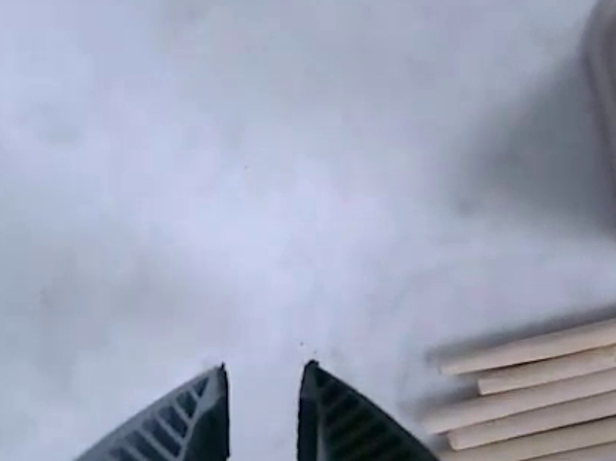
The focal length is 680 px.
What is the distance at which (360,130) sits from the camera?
151 millimetres

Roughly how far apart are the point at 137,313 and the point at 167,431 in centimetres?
5.2

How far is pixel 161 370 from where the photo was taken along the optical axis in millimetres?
161

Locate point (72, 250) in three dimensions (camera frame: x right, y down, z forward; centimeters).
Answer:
(-5.5, 0.5, 15.5)

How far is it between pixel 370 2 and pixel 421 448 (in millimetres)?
91

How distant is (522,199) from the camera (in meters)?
0.154

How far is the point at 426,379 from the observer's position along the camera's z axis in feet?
0.526

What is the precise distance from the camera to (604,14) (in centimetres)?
14.9

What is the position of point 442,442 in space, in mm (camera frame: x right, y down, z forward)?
(32, 51, 163)

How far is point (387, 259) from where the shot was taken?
155 mm

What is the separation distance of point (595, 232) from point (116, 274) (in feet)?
0.354

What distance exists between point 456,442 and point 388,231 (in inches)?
2.06

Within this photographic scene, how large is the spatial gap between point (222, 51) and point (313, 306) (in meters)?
0.060

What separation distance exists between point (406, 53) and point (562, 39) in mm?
32

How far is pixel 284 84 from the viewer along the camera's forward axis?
0.149 m

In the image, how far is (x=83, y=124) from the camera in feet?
0.494

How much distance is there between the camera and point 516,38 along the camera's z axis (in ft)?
0.488

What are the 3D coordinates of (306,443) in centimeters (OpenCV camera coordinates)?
(0.0, 3.9, 12.3)
